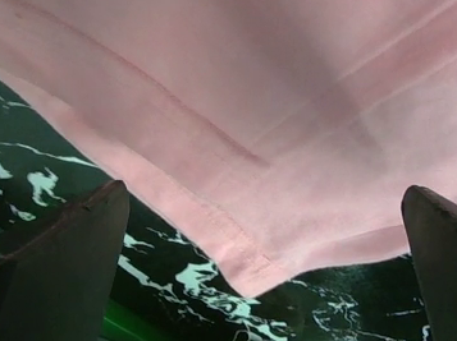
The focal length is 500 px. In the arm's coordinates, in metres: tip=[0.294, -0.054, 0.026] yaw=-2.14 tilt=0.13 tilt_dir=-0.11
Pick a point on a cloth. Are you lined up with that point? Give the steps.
Cloth: at (288, 23)
Spot straight below the gripper: (269, 162)
Offset right in the picture ≈ 0.004 m
Offset up in the picture ≈ 0.049 m
Picture right, in the arm's axes = (cos(yaw), sin(yaw)) = (cos(-2.14), sin(-2.14)) = (-0.539, -0.842)
Picture up, in the arm's axes = (-sin(yaw), cos(yaw)) = (0.842, -0.539)
Move = offset right * picture right + offset up * picture up = 0.004 * (-0.539, -0.842) + 0.049 * (0.842, -0.539) = (0.039, -0.030) m
Target = tip + move = (0.294, -0.054) + (0.039, -0.030) = (0.333, -0.084) m
Length of the move = sqrt(0.039^2 + (-0.030)^2) = 0.049 m
Lined up (within 0.02 m)? 0.049 >= 0.02, so no
